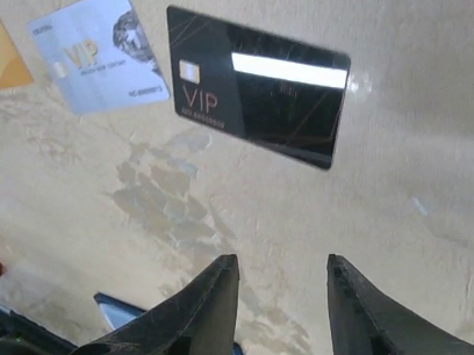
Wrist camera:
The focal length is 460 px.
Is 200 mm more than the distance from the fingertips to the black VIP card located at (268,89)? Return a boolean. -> true
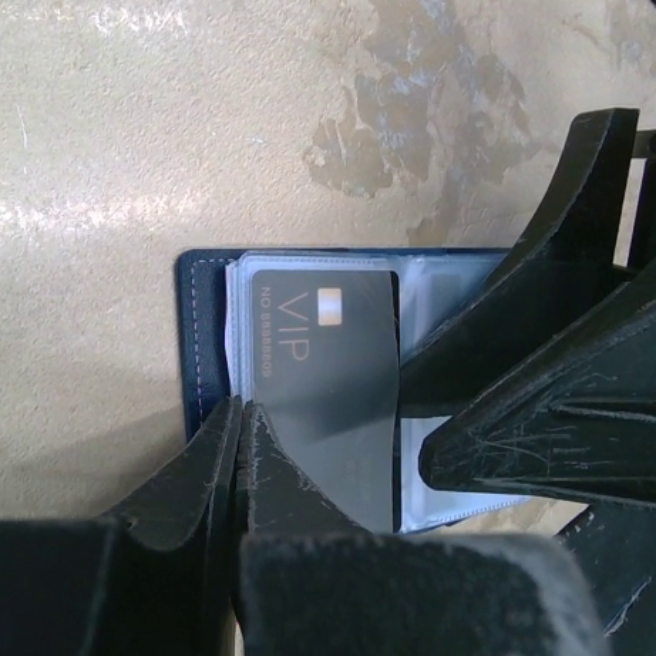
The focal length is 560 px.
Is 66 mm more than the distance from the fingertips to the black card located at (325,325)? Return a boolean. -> true
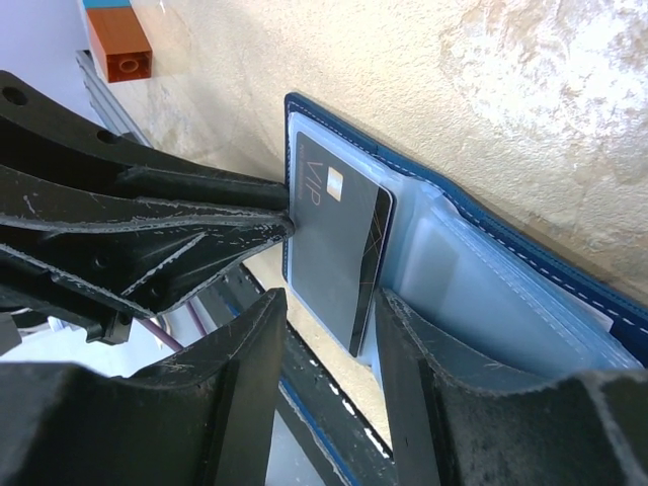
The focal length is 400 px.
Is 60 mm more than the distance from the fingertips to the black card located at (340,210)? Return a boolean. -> true
